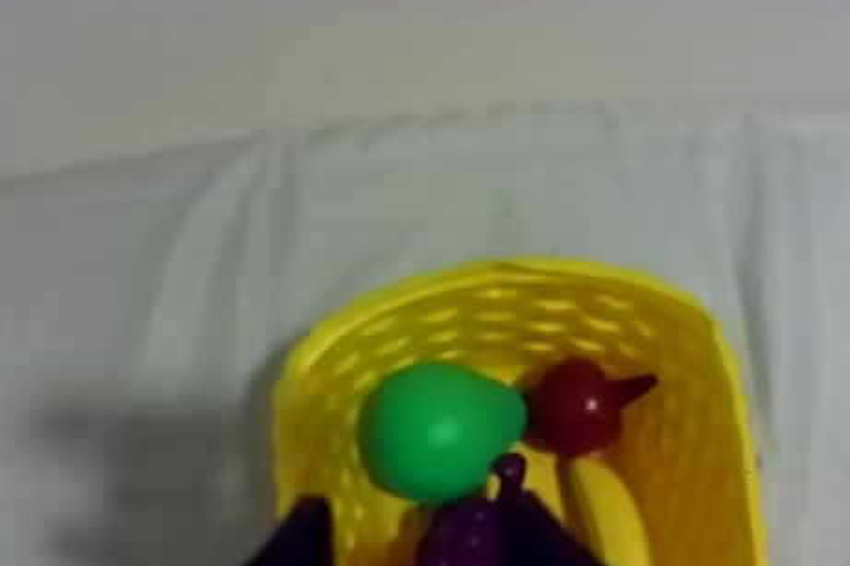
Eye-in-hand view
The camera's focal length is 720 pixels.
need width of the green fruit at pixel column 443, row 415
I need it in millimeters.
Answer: Maybe 70 mm.
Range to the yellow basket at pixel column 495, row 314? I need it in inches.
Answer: The camera is 13.3 in from the yellow basket at pixel column 495, row 314.
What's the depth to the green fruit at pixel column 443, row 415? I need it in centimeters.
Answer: The depth is 33.9 cm.
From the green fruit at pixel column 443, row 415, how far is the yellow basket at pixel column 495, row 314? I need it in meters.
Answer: They're about 0.054 m apart.
